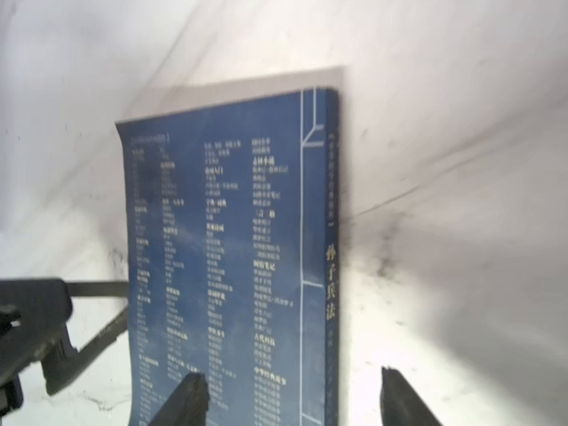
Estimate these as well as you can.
Which is further into the scene, point (181, 160) or point (532, 112)?
[A] point (181, 160)
[B] point (532, 112)
A
the depth at point (393, 320)?
[A] 0.202m
[B] 0.118m
B
Can you tell if point (305, 138) is closer to the camera than point (193, 375)?
[A] Yes
[B] No
B
How far off is point (114, 105) from whoever took this picture?
[A] 0.476m
[B] 0.239m
B
Depth of point (546, 162) from the viewer?
[A] 0.086m
[B] 0.050m
A
Based on this photo, what's the distance between point (393, 320) and point (546, 162)?
[A] 0.066m
[B] 0.031m
A
